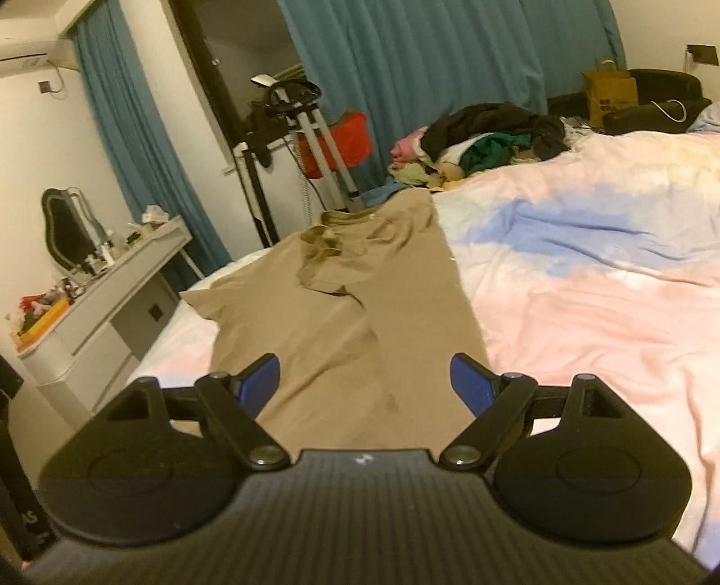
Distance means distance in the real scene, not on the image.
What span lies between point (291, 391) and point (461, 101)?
1395 mm

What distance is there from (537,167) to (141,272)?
1.623m

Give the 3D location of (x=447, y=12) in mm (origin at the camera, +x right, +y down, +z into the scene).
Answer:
(340, -1122, 1037)

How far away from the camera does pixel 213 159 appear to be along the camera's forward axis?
1.678 m

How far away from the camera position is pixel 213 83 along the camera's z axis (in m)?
1.528

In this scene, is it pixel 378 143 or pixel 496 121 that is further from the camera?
pixel 378 143

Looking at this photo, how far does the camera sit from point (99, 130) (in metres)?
1.410

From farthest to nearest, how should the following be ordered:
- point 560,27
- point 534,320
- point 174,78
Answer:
point 174,78 > point 560,27 > point 534,320

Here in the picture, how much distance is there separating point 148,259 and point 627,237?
1.792 meters

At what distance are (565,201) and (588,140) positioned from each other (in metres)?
0.252

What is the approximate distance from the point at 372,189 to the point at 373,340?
1.199 m

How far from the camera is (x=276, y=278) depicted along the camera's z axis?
22.37 inches

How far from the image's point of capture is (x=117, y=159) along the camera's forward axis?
151.6cm

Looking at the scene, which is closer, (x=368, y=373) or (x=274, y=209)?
(x=368, y=373)

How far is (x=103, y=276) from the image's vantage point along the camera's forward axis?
1.134m

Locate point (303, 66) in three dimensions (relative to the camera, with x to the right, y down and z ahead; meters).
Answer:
(-0.277, -0.956, 1.254)

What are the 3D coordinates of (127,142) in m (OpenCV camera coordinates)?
(-1.431, -0.829, 1.499)

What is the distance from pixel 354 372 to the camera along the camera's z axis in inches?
12.82

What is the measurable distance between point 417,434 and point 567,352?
156mm

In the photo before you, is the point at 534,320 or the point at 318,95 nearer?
the point at 534,320

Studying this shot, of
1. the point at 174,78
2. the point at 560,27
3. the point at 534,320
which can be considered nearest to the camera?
the point at 534,320

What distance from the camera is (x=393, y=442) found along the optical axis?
0.247m

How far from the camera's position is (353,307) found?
1.372 feet
